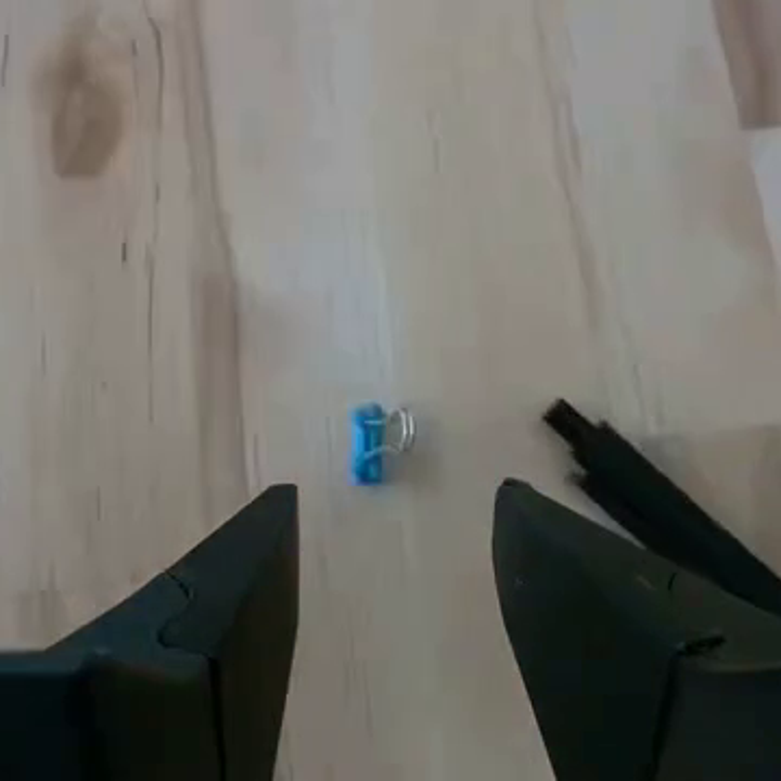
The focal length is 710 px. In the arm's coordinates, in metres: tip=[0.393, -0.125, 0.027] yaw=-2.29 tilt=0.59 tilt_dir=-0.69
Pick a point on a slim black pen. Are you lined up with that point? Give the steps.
Slim black pen: pixel (682, 532)
Going straight down, the gripper lands at: (396, 531)
Gap right in the picture: about 0.057 m
Gap up in the picture: about -0.002 m
Picture right, in the arm's axes = (cos(yaw), sin(yaw)) = (cos(-2.29), sin(-2.29)) = (-0.659, -0.752)
Picture up, in the arm's axes = (-sin(yaw), cos(yaw)) = (0.752, -0.659)
Move = gap right * picture right + gap up * picture up = 0.057 * (-0.659, -0.752) + (-0.002) * (0.752, -0.659) = (-0.039, -0.042) m
Target = tip + move = (0.393, -0.125) + (-0.039, -0.042) = (0.354, -0.167) m
Distance to move = sqrt((-0.039)^2 + (-0.042)^2) = 0.057 m
Lined up (within 0.02 m)? 0.057 >= 0.02, so no
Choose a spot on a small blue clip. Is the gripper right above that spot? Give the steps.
Small blue clip: pixel (374, 441)
Going straight down, the gripper lands at: (396, 531)
Gap right in the picture: about -0.005 m
Gap up in the picture: about 0.018 m
Picture right, in the arm's axes = (cos(yaw), sin(yaw)) = (cos(-2.29), sin(-2.29)) = (-0.659, -0.752)
Picture up, in the arm's axes = (-sin(yaw), cos(yaw)) = (0.752, -0.659)
Move = gap right * picture right + gap up * picture up = -0.005 * (-0.659, -0.752) + 0.018 * (0.752, -0.659) = (0.017, -0.008) m
Target = tip + move = (0.393, -0.125) + (0.017, -0.008) = (0.410, -0.133) m
Distance to move = sqrt(0.017^2 + (-0.008)^2) = 0.019 m
Lined up (within 0.02 m)? 0.019 < 0.02, so yes
